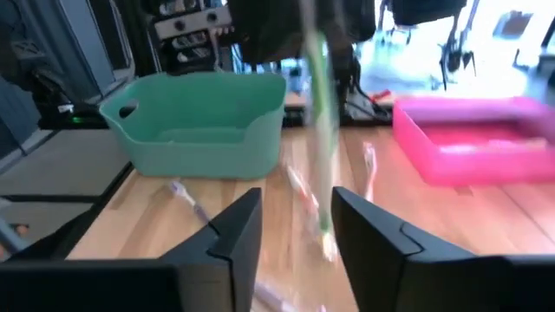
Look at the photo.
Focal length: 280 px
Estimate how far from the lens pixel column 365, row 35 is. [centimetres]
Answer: Depth: 16.4 cm.
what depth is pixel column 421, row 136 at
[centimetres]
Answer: Pixel column 421, row 136 sits about 42.4 cm away.
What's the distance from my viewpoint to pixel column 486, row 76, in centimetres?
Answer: Maybe 303.9 cm.
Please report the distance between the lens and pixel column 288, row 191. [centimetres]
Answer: 42.1 cm or so.
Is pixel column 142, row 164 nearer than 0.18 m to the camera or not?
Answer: No.
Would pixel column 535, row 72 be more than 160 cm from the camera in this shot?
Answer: Yes.
